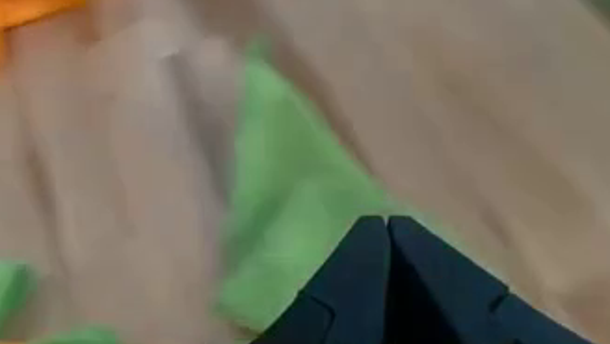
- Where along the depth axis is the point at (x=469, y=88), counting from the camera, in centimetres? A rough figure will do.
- roughly 35 centimetres
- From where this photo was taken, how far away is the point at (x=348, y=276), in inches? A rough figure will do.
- roughly 3 inches
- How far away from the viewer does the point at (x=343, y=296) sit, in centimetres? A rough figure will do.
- roughly 7 centimetres
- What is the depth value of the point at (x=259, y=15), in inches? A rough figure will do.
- roughly 16 inches
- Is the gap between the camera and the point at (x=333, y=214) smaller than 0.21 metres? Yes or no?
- no
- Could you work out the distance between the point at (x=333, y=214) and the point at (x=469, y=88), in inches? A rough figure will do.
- roughly 5 inches
